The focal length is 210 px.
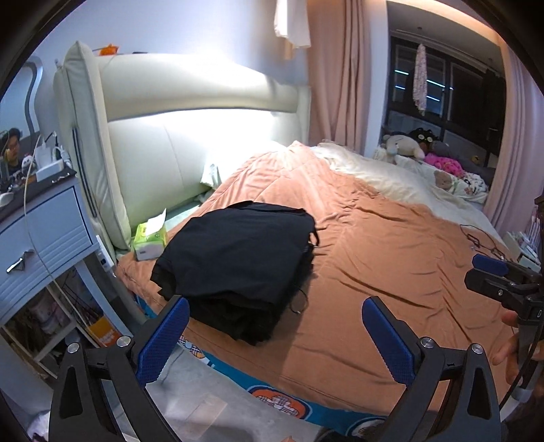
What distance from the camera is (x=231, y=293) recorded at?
0.24m

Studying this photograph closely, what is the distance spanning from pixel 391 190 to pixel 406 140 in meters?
0.88

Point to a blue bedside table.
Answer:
[44, 231]

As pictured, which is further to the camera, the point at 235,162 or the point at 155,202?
the point at 235,162

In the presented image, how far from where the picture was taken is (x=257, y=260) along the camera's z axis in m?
0.28

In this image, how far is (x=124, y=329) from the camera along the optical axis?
441 millimetres

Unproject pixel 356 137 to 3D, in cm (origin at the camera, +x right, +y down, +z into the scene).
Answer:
(68.7, -79.3, 147.1)

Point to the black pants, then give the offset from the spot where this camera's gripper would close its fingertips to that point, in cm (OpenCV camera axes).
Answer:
(235,265), offset (-4.9, 0.5, 13.9)

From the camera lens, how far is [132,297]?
49.9 cm

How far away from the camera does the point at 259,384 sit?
1.160 feet

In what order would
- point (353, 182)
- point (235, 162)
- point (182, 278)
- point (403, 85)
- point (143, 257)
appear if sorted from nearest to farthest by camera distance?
1. point (182, 278)
2. point (143, 257)
3. point (235, 162)
4. point (353, 182)
5. point (403, 85)

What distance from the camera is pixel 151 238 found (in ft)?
1.51

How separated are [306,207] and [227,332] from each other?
1.777ft

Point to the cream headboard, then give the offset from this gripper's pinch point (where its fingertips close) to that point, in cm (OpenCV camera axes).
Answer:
(190,136), offset (-29.8, -39.7, 53.3)

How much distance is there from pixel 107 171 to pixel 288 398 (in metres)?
0.67

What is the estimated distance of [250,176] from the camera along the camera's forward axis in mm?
712

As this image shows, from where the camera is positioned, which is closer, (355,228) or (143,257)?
(143,257)

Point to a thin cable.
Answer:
[479,238]

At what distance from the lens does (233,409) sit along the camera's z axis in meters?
0.49

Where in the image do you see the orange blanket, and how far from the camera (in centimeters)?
(391,265), 55.2 centimeters

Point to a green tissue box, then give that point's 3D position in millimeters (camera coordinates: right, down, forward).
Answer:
(150, 240), at (-305, 12, 458)

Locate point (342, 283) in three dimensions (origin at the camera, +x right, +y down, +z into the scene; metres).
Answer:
(0.170, 0.115, 0.477)

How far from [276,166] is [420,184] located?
3.224 feet
